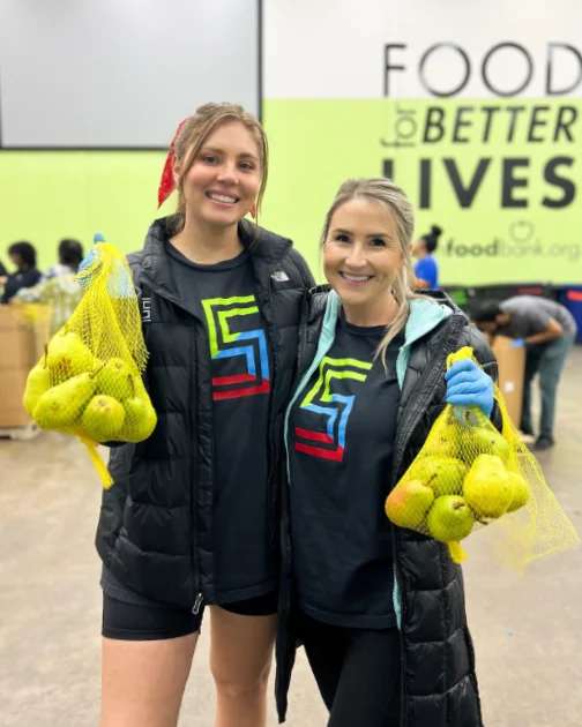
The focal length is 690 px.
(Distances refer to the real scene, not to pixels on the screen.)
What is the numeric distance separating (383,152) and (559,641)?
6.04 metres

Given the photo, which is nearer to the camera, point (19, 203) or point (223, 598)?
point (223, 598)

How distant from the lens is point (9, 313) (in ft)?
14.8

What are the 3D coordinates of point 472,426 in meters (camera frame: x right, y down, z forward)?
(0.31, 0.11, 1.18)

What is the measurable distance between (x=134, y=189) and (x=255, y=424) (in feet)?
21.4

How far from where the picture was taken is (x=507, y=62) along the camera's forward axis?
751cm

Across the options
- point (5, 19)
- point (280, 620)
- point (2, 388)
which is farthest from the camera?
point (5, 19)

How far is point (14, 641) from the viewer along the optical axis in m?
2.51

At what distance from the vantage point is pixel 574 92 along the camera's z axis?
7645 mm

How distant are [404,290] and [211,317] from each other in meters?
0.39

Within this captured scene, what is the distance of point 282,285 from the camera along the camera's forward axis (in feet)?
4.59

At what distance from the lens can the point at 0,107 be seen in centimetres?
691

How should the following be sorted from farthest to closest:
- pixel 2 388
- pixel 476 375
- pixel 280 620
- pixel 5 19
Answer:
pixel 5 19
pixel 2 388
pixel 280 620
pixel 476 375

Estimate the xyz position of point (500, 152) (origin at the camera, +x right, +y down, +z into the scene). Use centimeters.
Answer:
(232, -233, 768)

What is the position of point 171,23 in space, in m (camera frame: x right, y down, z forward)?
(-1.19, -3.39, 6.92)

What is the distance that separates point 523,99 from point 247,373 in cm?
742

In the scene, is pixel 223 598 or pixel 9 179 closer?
pixel 223 598

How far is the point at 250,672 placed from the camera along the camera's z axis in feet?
4.99

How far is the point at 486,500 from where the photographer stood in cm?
109

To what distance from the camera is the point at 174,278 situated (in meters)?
1.32

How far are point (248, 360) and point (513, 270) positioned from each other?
23.6ft

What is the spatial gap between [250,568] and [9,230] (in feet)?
22.2

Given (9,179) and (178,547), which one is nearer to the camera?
(178,547)
